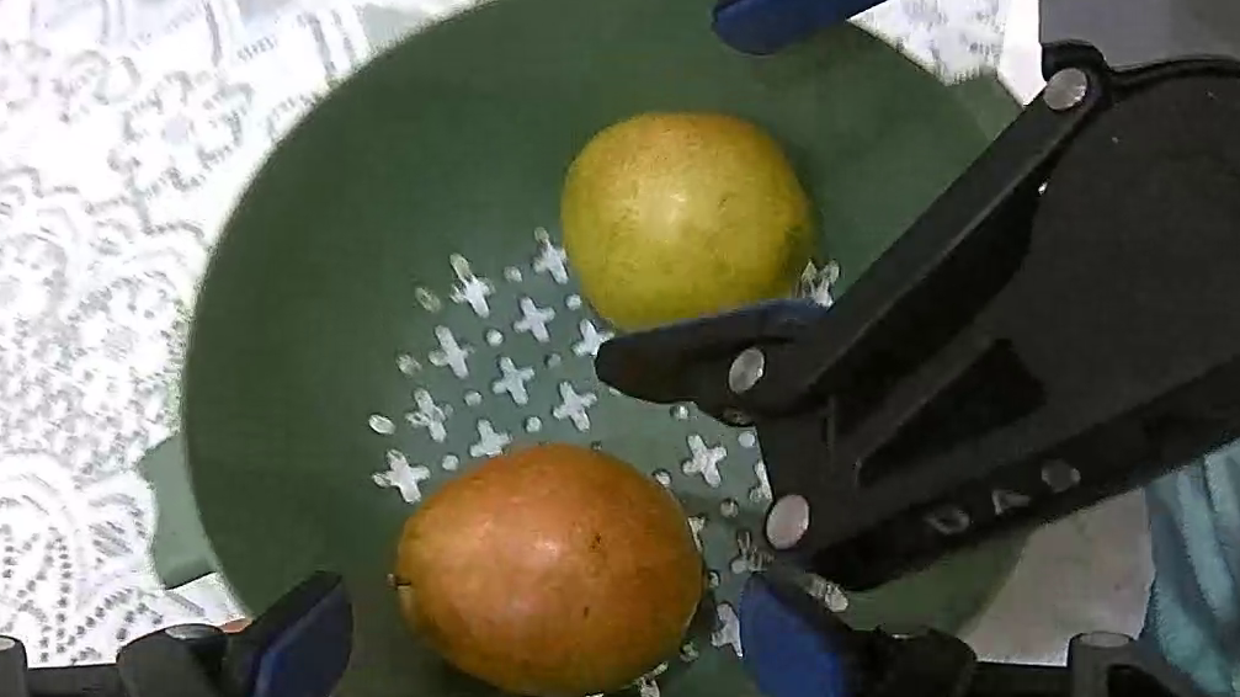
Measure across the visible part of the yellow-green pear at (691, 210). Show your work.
Actual size ≈ 6.2 cm
Opposite edges: (563, 240), (803, 185)
Size in pixels = sqrt((803 - 563)^2 + (240 - 185)^2) = 246 px
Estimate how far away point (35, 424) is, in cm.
29.1
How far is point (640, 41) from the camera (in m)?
0.228
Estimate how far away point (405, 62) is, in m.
0.218
